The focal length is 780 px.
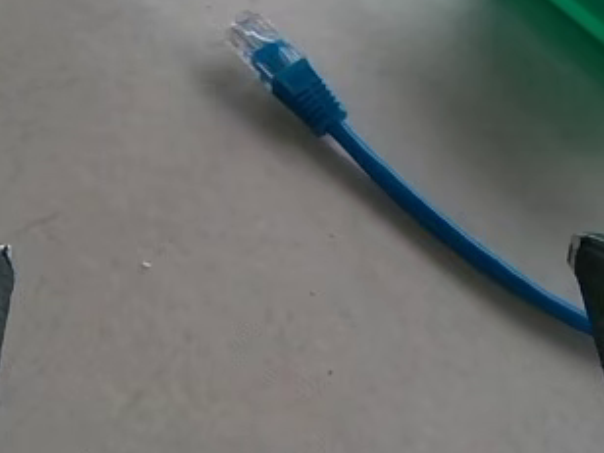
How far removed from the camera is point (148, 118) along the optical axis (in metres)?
0.198

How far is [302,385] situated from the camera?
16.8cm

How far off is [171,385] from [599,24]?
170 millimetres

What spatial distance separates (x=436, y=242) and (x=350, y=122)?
40 millimetres

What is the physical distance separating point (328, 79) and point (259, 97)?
2.1 cm

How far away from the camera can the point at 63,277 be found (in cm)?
16.9

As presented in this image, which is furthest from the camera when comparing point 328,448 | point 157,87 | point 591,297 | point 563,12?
point 563,12

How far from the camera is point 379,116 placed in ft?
0.698

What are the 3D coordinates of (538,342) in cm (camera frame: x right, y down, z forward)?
(5.4, 2.6, 18.6)

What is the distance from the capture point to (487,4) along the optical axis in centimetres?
24.7

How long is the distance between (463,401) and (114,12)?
13.9 cm

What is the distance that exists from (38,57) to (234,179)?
0.211ft

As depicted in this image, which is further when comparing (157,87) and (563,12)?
(563,12)

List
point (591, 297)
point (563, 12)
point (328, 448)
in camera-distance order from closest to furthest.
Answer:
point (591, 297), point (328, 448), point (563, 12)

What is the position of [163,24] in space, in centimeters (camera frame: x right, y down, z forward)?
(-4.0, -5.8, 21.6)

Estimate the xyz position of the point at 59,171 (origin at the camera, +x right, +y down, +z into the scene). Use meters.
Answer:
(-0.059, -0.013, 0.184)

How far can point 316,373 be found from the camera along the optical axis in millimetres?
171

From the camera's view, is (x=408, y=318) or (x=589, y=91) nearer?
(x=408, y=318)

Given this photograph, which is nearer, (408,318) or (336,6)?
(408,318)

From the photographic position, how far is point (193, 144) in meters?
0.196

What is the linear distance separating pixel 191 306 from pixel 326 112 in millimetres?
65

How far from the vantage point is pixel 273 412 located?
164 millimetres

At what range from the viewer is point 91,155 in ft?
0.617
